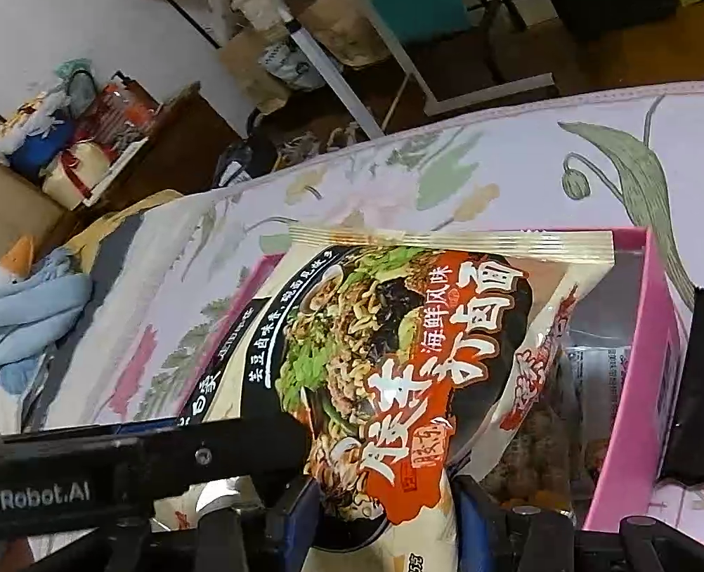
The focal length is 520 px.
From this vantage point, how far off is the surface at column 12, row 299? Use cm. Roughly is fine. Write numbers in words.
eighty-nine centimetres
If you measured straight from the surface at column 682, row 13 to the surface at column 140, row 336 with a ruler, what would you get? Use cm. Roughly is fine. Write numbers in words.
one hundred seventy-one centimetres
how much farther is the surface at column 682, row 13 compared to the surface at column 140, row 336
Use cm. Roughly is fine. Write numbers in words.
fifty-two centimetres
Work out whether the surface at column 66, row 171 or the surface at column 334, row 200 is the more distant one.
the surface at column 66, row 171
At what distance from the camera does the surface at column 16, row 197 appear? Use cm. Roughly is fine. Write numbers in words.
one hundred eighteen centimetres
